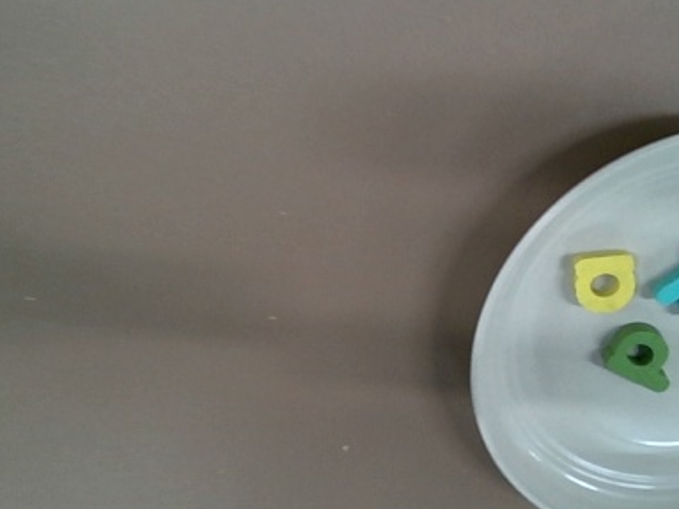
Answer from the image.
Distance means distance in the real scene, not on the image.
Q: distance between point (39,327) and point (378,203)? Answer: 15.7 centimeters
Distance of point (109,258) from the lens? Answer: 29.5 centimeters
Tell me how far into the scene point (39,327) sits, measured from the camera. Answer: 30.9 centimeters
